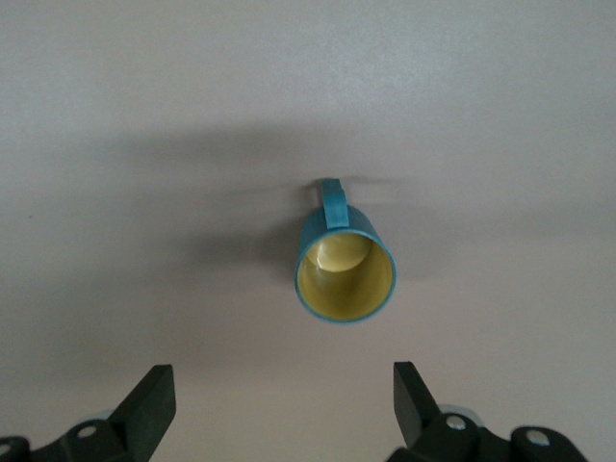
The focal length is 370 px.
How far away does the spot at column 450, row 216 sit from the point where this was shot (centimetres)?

37.2cm

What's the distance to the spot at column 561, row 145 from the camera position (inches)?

13.7in

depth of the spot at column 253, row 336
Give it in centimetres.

42.2cm

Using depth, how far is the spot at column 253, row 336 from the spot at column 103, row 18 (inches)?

13.3in

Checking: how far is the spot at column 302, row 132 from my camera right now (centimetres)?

34.7cm

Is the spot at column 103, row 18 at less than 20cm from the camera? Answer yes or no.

No

